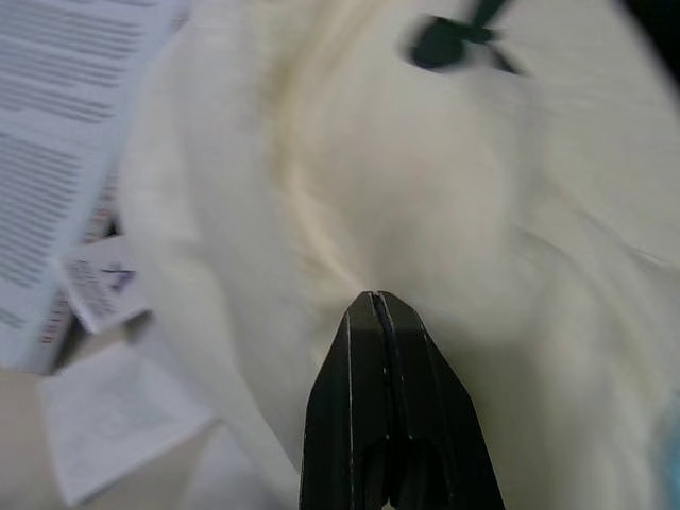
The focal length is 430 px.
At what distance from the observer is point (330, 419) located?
2.72 inches

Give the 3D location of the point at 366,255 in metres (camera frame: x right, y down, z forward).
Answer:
(0.007, 0.002, 0.110)

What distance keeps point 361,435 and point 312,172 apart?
74mm

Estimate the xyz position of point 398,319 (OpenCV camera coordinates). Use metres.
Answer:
(0.012, 0.015, 0.086)

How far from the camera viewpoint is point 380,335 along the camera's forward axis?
0.083 metres

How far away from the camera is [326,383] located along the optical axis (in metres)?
0.077

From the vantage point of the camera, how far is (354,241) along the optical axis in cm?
11.2

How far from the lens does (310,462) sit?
65 mm

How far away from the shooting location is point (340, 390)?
0.237 feet

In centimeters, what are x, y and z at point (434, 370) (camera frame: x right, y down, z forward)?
(1.7, 2.2, 7.5)

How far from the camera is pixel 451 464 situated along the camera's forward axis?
0.203ft

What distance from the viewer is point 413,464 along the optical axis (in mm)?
67

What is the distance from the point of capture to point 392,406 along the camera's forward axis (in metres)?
0.071
